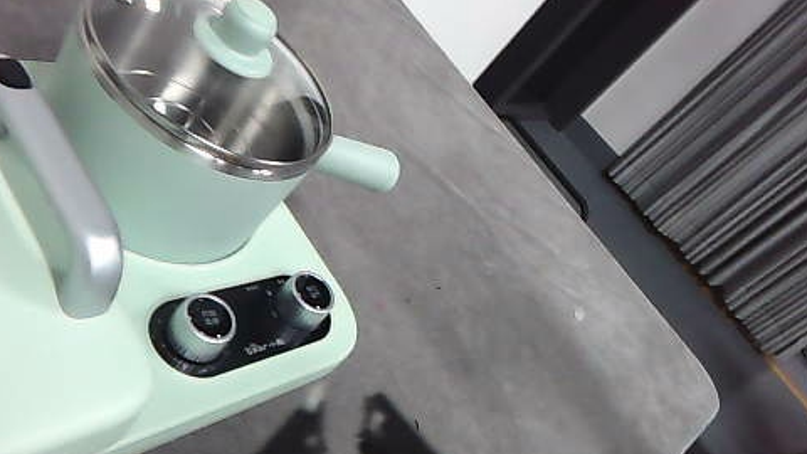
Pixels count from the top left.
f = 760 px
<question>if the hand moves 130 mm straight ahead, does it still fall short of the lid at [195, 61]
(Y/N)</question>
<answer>Y</answer>
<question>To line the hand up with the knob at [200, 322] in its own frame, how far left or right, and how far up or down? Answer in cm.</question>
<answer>7.8 left, then 11.3 down</answer>
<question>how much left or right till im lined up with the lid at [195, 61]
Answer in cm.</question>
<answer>8.3 left</answer>
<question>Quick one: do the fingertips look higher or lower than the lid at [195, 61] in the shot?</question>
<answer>lower</answer>
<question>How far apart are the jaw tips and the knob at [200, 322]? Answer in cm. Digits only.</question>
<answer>29.3</answer>
